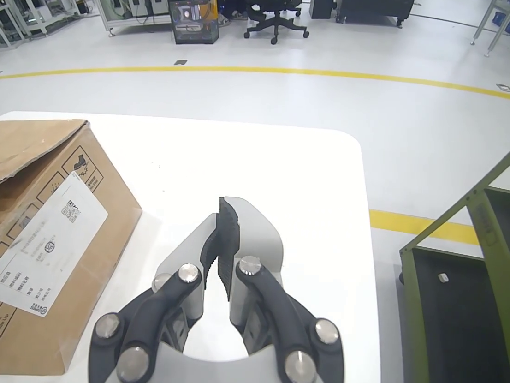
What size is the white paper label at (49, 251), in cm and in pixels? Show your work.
Real size ≈ 13.0 cm
Edges: (9, 304), (93, 194)
Apparent size = sqrt((93 - 9)^2 + (304 - 194)^2) = 138 px
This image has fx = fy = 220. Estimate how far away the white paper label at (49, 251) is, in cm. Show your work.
Distance = focal length * real size / apparent size = 220 * 13.0 / 138 = 20.7 cm
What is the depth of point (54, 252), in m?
0.22
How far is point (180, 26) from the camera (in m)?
2.31
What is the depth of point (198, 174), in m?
0.40
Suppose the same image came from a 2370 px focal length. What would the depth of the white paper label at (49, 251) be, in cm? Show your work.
Distance = focal length * real size / apparent size = 2370 * 13.0 / 138 = 223.3 cm
